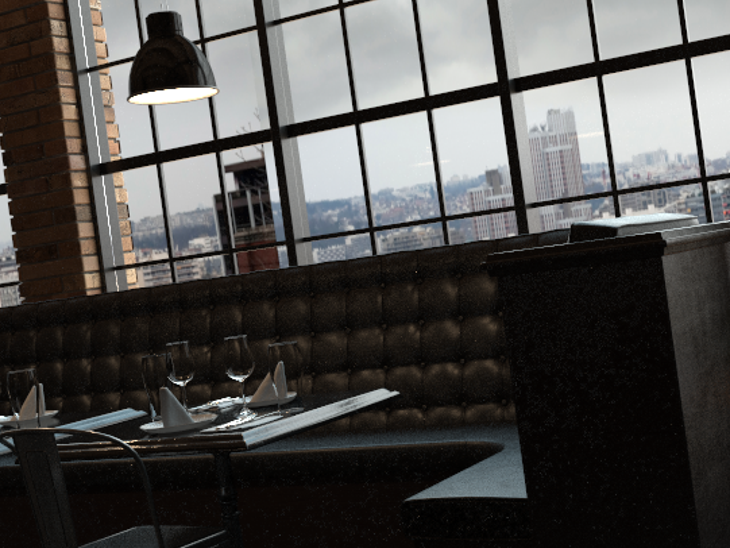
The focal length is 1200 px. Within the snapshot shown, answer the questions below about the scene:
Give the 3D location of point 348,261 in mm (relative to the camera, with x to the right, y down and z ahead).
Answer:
(-67, -55, 5155)

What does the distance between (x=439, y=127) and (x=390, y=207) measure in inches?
17.7

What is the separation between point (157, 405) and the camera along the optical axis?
402 cm

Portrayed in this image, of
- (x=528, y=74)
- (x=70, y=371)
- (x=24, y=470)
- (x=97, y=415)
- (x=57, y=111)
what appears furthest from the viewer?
(x=57, y=111)

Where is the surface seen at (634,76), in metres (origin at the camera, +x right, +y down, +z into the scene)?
(1.14, -0.84, 4.99)

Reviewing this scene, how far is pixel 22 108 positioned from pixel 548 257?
435 centimetres

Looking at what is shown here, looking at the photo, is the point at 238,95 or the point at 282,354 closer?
the point at 282,354

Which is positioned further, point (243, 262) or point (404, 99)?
point (243, 262)

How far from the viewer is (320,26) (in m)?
5.77

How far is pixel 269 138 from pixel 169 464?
5.88 feet

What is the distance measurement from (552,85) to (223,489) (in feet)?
7.82

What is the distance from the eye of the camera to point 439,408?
190 inches

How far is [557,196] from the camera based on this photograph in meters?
5.21

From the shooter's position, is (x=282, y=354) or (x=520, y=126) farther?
(x=520, y=126)

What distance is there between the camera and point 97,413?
14.8 ft

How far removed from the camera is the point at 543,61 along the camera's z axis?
5.20 meters

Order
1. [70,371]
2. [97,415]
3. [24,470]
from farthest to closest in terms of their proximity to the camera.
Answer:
1. [70,371]
2. [97,415]
3. [24,470]

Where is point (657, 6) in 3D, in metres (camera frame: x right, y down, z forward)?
(1.22, -1.12, 4.92)

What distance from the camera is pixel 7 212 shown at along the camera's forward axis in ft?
22.7

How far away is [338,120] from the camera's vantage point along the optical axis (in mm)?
5737

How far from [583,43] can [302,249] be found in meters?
1.71

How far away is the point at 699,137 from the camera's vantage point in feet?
15.9

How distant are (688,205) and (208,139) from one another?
8.25ft
